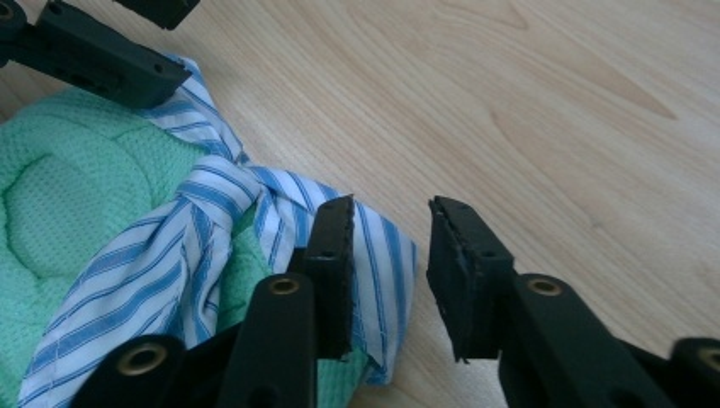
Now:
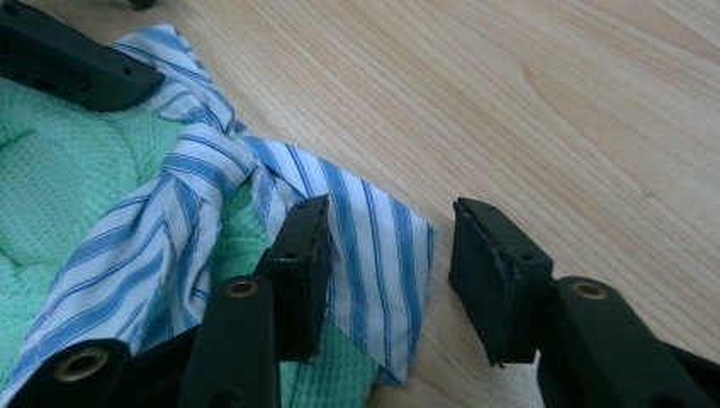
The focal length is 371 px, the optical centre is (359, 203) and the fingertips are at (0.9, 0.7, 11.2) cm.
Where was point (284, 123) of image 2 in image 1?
[278, 155]
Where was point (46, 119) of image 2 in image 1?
[63, 144]
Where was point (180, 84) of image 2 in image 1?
[200, 113]
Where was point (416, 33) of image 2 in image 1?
[398, 78]
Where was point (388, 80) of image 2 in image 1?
[372, 119]
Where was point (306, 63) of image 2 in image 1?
[300, 102]
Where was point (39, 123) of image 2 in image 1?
[57, 147]
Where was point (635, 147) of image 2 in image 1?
[586, 183]
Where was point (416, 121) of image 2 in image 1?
[396, 156]
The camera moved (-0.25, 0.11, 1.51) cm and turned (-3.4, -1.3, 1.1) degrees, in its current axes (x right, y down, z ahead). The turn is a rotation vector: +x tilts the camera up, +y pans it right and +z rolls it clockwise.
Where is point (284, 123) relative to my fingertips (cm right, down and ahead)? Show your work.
Match in image 1: (278, 155)
Lens distortion: small
With the camera's turn undone = (278, 155) rotated by (3.4, 1.3, -1.1) degrees = (285, 134)
Parallax in y = 134 - 123 = 11 px
Pixels from centre = 134 - 203 = -69 px
Depth = (focal length * move down - pixels from centre * move ahead) / parallax = (371 * 0.11 - (-69) * 1.51) / 11 = (40.81 - (-104.19)) / 11 = 145 / 11 = 13.2 cm
Right of the camera = (x - centre x) * depth / focal length = (284 - 359) * 13.2 / 371 = -2.7 cm
Down from the camera = (y - centre y) * depth / focal length = (123 - 203) * 13.2 / 371 = -2.8 cm
Offset = (right, down, depth) - fingertips = (-2.7, -2.8, 13.2) - (0.9, 0.7, 11.2) = (-3.6, -3.5, 2.0) cm
Would the fingertips close on that exact spot? no
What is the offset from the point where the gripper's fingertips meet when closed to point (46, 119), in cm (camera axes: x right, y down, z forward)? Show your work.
Match in image 1: (63, 144)
Lens distortion: small
With the camera's turn undone = (63, 144) rotated by (3.4, 1.3, -1.1) degrees = (72, 128)
Parallax in x = 72 - 46 = 26 px
Pixels from centre = 72 - 359 = -287 px
Depth = (focal length * move right - pixels from centre * move ahead) / parallax = (371 * (-0.25) - (-287) * 1.51) / 26 = (-92.75 - (-433.37)) / 26 = 340.62 / 26 = 13.1 cm
Right of the camera ≈ -11.2 cm
Down from the camera ≈ -3.0 cm
Offset = (right, down, depth) - fingertips = (-11.2, -3.0, 13.1) - (0.9, 0.7, 11.2) = (-12.1, -3.7, 1.9) cm
Would the fingertips close on that exact spot? no
